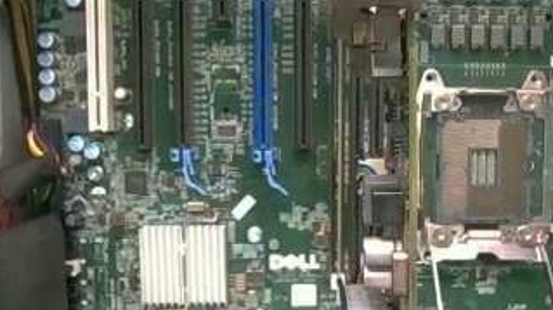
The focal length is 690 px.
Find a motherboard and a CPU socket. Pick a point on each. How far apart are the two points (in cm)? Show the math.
Motherboard: pixel (229, 148), depth ≈ 35.5 cm
CPU socket: pixel (487, 142), depth ≈ 36.0 cm
Offset in the image plane ≈ 13.5 cm
Depth offset = 36.0 - 35.5 = 0.5 cm
Straight-line distance = sqrt(offset in the image plane^2 + depth offset^2) = sqrt(13.5^2 + 0.5^2) = 13.5 cm
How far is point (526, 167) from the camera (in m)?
0.363
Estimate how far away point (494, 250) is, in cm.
35.7
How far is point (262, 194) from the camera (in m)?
0.358
